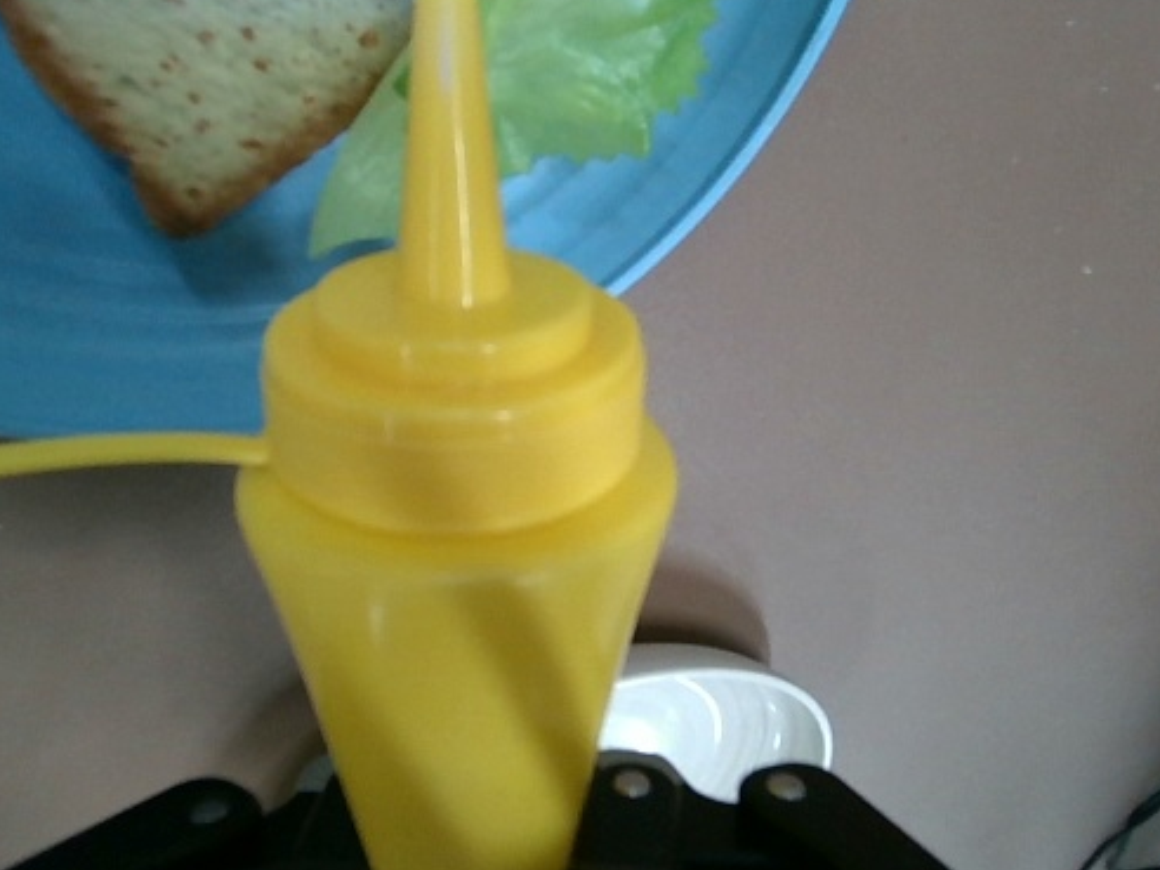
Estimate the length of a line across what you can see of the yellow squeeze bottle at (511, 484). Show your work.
Real size ≈ 3.9 cm
Edge pixels: (268, 413), (664, 530)
Apparent size = √((664 − 268)² + (530 − 413)²) = 413 px
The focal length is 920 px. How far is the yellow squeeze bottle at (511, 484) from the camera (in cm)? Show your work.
Distance from the camera = focal length × real size ÷ apparent size = 920 × 3.9 ÷ 413 = 8.7 cm
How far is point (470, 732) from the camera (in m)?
0.09
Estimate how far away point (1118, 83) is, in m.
0.23
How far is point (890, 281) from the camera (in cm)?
23.6
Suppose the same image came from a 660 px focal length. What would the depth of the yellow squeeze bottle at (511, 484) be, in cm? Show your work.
Distance from the camera = focal length × real size ÷ apparent size = 660 × 3.9 ÷ 413 = 6.2 cm
